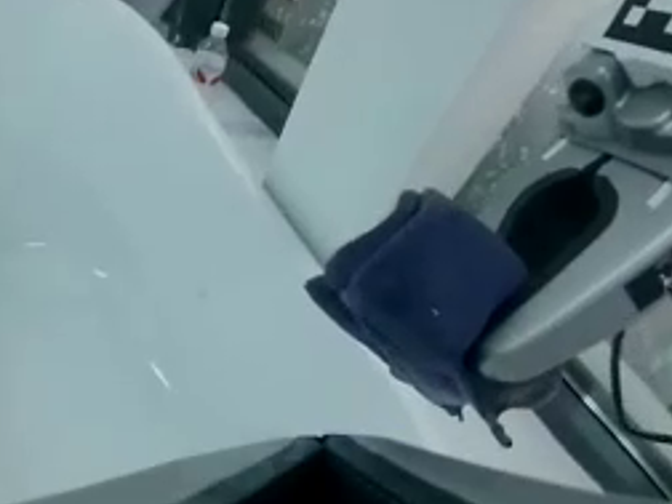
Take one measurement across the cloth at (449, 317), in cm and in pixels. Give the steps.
Physical span ≈ 6.4 cm
Opposite edges: (397, 375), (510, 250)
Apparent span = √((510 - 397)² + (375 - 250)²) = 169 px
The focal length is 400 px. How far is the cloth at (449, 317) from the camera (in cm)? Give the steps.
Distance from the camera = focal length × physical span / apparent span = 400 × 6.4 / 169 = 15.1 cm
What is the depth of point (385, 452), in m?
0.093
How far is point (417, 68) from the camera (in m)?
0.401
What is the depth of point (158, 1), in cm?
114.6
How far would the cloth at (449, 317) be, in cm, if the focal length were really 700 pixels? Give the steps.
Distance from the camera = focal length × physical span / apparent span = 700 × 6.4 / 169 = 26.5 cm
